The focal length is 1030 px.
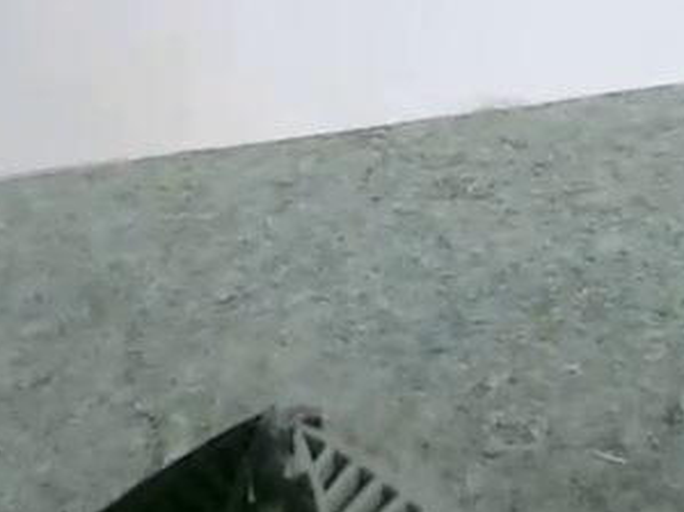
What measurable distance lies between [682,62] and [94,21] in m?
0.25

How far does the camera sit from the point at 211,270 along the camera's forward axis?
0.37 meters

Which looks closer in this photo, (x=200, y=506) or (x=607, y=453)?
(x=200, y=506)

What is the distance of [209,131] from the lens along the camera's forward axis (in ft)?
1.54

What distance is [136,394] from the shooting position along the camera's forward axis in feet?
1.05

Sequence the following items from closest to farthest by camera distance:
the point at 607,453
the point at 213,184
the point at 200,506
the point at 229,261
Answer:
the point at 200,506
the point at 607,453
the point at 229,261
the point at 213,184

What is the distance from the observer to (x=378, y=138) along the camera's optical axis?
44.0 centimetres

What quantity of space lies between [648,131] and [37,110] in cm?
26.4

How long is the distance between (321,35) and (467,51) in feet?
0.21

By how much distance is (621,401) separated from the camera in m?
0.29

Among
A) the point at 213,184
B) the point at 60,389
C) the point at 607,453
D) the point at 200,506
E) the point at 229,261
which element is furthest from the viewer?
the point at 213,184

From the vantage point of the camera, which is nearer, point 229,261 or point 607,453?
point 607,453

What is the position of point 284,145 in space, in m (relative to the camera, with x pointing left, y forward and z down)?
(0.025, 0.447, -0.048)

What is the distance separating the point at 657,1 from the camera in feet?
1.41

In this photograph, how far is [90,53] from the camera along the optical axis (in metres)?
0.45

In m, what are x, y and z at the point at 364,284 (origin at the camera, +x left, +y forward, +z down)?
(-0.008, 0.353, 0.010)

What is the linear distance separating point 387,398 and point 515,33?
0.664 ft

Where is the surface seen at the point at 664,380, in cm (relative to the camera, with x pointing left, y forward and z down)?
(-9.1, 29.2, 3.5)

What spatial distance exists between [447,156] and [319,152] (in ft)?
0.18

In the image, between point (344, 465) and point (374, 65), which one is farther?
point (374, 65)

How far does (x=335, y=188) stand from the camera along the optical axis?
1.350 ft

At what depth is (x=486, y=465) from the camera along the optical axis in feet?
0.90

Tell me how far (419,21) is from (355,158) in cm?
6.5
